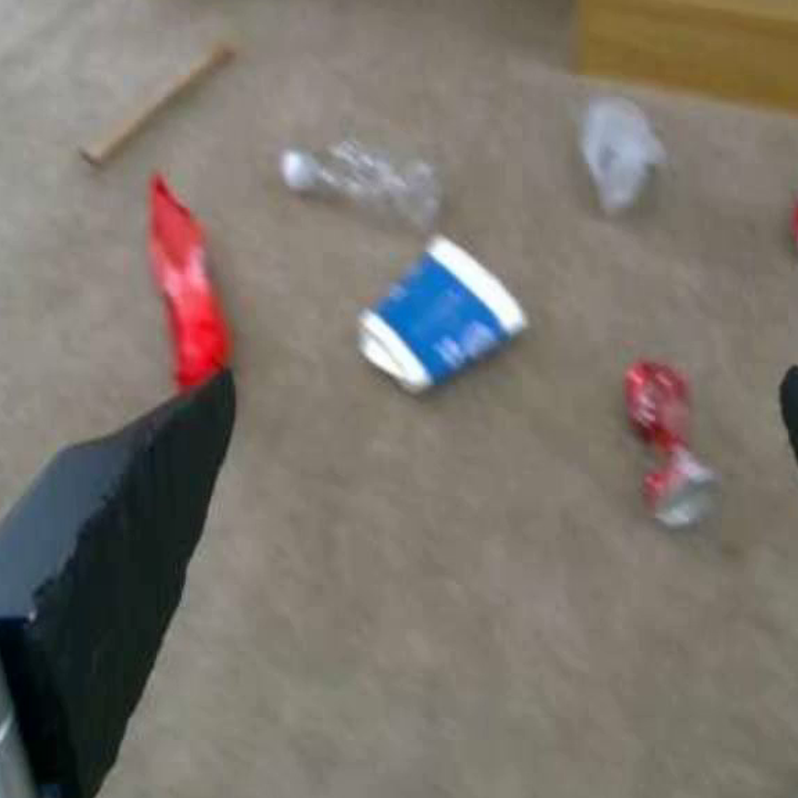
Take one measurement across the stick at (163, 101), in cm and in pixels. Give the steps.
Actual size: about 23.8 cm
Edges: (87, 160), (231, 50)
Size in the image = sqrt((231 - 87)^2 + (160 - 50)^2) = 181 px
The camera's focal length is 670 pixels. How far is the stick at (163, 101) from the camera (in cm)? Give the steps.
Distance = focal length * actual size / size in the image = 670 * 23.8 / 181 = 88.1 cm
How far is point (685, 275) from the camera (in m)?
0.654
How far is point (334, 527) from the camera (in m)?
0.506
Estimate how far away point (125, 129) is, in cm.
79.1
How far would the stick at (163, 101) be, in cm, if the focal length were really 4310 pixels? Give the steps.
Distance = focal length * actual size / size in the image = 4310 * 23.8 / 181 = 566.7 cm
